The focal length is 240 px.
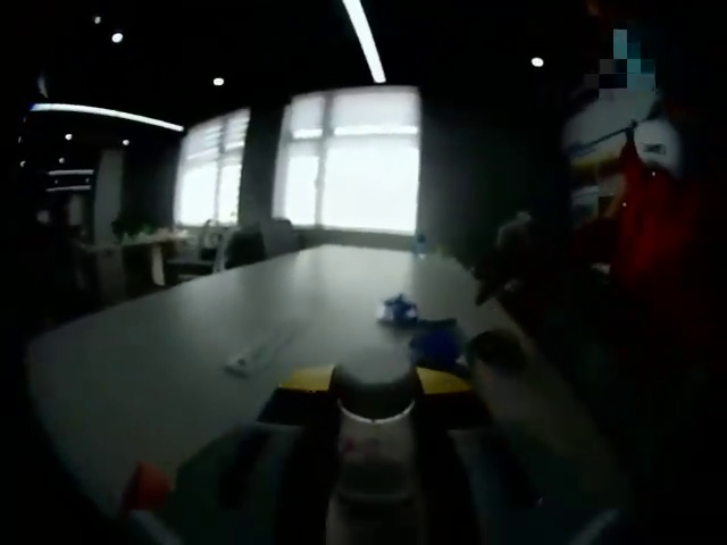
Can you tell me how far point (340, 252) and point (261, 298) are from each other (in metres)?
1.14

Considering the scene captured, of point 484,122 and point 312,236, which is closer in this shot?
point 484,122

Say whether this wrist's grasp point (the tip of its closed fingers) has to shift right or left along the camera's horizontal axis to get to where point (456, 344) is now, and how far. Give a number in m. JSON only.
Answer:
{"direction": "right", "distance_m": 0.177}

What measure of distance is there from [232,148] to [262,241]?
2501mm

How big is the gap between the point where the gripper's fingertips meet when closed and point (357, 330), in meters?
0.43

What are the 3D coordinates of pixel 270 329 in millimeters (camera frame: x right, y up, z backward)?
(-234, -145, -503)

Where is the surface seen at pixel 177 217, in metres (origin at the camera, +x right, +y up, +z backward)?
(-3.405, 0.849, -3.113)

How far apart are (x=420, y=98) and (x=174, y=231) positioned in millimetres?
3528

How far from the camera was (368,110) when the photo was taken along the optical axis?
2.41 m

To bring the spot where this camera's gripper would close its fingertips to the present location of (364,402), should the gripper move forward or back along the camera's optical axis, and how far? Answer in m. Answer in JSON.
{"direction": "back", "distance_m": 0.033}

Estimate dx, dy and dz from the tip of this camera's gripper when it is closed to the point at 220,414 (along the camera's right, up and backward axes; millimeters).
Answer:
(-200, -147, -103)

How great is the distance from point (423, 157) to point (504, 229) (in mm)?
2238

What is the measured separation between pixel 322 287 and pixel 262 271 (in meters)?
0.38

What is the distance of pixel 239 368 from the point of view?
0.34m

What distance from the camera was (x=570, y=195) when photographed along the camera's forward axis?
175.7cm

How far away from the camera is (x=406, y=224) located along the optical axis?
100.55 inches

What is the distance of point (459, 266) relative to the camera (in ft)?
5.08

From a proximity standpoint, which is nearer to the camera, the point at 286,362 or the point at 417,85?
the point at 286,362

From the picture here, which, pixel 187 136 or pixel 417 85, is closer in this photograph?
pixel 417 85

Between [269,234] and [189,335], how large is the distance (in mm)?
1199

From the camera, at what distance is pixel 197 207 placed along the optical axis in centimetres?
303.4

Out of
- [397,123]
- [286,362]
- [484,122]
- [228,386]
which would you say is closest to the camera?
[228,386]

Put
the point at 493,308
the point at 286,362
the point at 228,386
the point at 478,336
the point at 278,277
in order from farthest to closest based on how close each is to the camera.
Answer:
the point at 278,277 > the point at 493,308 > the point at 478,336 > the point at 286,362 > the point at 228,386

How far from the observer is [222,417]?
22.4cm

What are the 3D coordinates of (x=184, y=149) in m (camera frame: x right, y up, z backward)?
(-3.348, 2.073, -2.910)

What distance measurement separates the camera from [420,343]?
0.47 meters

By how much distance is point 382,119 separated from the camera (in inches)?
94.55
